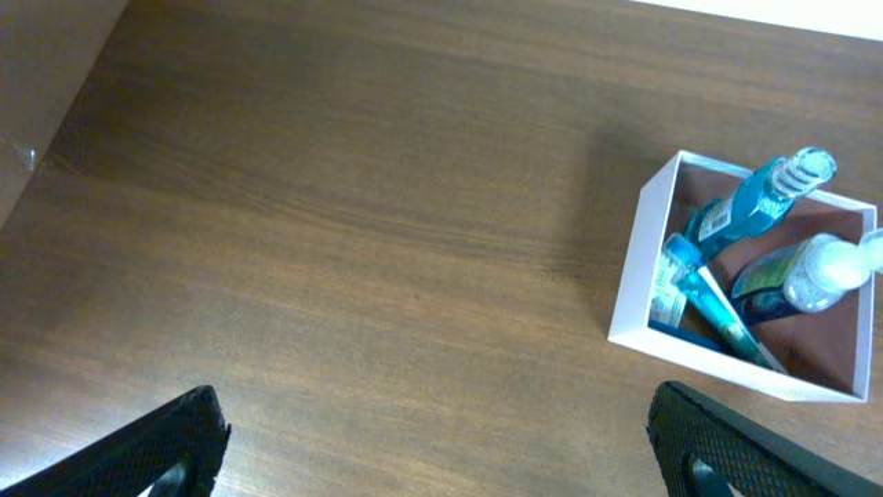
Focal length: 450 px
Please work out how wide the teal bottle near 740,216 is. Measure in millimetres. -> I'd estimate 47 millimetres.
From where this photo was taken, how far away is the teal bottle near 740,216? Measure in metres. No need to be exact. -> Estimated at 0.41 metres.
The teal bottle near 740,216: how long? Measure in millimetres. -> Probably 145 millimetres.
